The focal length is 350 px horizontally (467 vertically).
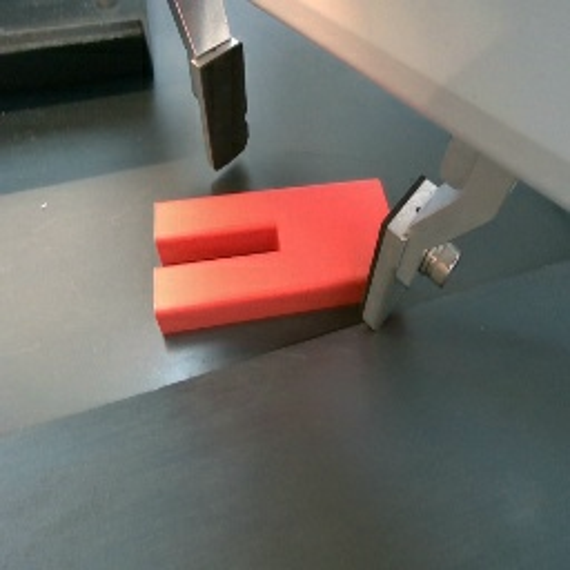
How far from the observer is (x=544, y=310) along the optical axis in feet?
0.402

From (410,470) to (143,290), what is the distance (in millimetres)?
116

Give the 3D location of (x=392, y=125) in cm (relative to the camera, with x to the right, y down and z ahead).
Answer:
(6.5, -6.8, 19.7)

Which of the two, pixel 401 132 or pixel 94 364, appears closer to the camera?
pixel 94 364

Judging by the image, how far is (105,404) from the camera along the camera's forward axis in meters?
0.128

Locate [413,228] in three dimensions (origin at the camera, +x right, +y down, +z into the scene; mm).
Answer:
(40, -13, 103)

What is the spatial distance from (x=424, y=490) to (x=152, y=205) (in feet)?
0.467

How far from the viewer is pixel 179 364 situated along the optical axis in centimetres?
13.6

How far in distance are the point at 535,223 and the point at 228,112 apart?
16.0 centimetres

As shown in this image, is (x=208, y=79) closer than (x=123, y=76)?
Yes

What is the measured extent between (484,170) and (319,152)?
112mm

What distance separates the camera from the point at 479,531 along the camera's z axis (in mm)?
62

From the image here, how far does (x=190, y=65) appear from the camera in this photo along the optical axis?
0.145 meters

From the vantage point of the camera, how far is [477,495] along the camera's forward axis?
68mm

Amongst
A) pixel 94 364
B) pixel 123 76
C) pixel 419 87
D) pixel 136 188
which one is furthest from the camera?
pixel 123 76

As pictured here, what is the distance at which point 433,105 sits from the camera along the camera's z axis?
0.069 metres

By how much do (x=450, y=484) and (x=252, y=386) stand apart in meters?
0.061

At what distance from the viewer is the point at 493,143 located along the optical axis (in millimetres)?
65

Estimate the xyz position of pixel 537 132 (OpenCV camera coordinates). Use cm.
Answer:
(4.5, -2.0, 5.9)

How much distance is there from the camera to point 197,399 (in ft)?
0.364

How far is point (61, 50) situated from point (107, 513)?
15.2 cm

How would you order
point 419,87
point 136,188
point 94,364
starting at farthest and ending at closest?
point 136,188 > point 94,364 > point 419,87

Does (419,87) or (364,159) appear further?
(364,159)
